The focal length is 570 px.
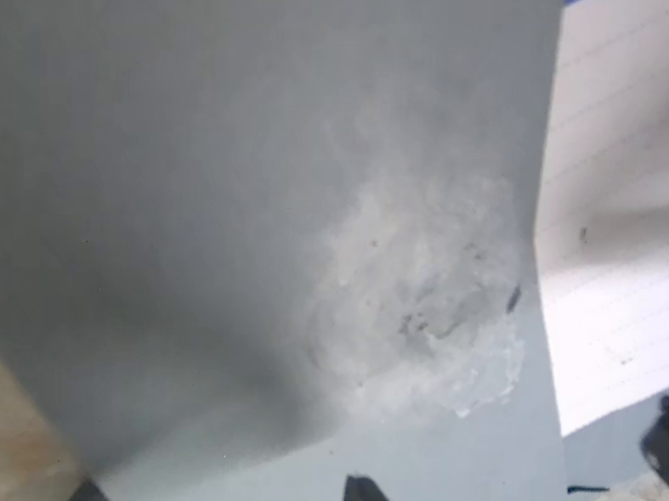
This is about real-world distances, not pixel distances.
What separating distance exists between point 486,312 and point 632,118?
0.04m

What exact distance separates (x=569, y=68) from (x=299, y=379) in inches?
2.40

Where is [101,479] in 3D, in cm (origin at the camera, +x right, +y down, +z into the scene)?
(-3.9, 3.5, 9.2)

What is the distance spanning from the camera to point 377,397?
0.367ft

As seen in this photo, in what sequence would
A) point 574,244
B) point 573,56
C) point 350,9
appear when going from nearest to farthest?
1. point 350,9
2. point 573,56
3. point 574,244

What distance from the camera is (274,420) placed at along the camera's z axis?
102 mm

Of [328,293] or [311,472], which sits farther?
[311,472]

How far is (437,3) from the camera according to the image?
7.0cm

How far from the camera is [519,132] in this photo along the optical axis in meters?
0.09

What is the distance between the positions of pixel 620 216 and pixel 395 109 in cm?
5.8

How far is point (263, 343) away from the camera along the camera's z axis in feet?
0.30

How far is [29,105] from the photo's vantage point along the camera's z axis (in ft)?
0.18

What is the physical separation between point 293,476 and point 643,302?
0.263 ft

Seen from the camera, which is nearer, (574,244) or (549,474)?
(574,244)

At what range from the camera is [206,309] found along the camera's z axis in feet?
0.27

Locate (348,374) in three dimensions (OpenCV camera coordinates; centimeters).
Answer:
(0.1, 2.0, 10.5)

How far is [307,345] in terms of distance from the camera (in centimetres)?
9.6

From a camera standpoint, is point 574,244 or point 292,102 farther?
point 574,244

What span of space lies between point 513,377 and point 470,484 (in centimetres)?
3.1

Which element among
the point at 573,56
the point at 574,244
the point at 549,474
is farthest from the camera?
the point at 549,474

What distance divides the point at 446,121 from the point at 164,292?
0.04 m

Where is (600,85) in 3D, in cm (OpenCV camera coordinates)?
(3.8, -2.3, 9.1)

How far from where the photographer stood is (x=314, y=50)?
66 millimetres
